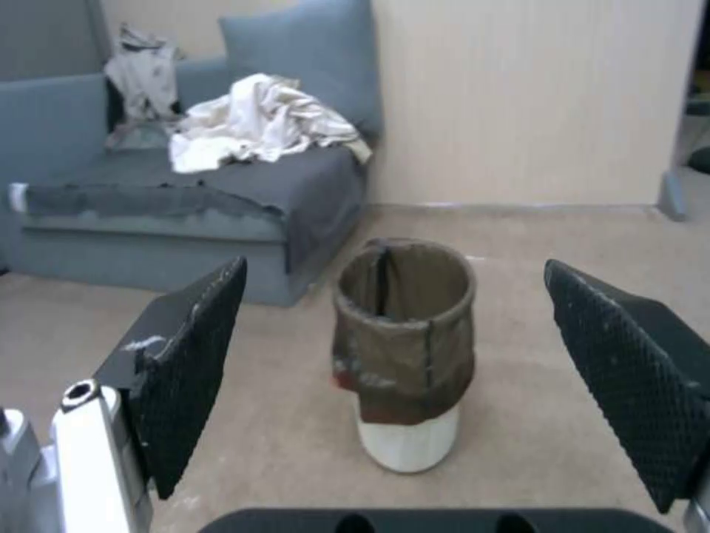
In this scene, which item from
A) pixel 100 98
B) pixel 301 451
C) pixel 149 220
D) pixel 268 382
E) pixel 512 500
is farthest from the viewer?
pixel 100 98

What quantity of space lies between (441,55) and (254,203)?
920 mm

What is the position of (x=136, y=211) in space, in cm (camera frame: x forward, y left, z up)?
(116.8, 70.5, 14.4)

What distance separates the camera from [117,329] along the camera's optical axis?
1.116m

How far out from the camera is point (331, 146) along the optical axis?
4.415 ft

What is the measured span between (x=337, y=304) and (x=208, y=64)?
4.583 feet

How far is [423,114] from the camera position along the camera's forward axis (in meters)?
1.539

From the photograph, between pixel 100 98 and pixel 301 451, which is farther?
pixel 100 98

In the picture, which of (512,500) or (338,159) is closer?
(512,500)

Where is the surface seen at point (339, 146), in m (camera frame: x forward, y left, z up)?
(1.351, 0.058, 0.347)

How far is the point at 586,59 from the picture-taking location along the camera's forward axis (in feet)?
4.337

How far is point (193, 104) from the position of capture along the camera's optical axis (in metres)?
1.682

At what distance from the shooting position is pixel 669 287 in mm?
992

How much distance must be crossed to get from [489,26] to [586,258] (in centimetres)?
73.5

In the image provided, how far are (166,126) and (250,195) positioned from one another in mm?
1003

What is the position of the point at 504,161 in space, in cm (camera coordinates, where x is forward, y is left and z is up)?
(150.8, -61.9, 34.0)

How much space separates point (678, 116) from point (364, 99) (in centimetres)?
114.2

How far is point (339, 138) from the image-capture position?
1.369m

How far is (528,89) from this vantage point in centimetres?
140.2

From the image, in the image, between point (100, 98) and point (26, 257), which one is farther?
point (100, 98)

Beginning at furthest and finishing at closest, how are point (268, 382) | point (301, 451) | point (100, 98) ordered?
point (100, 98), point (268, 382), point (301, 451)

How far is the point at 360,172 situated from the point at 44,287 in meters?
1.275

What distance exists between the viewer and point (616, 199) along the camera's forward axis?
143.8 centimetres
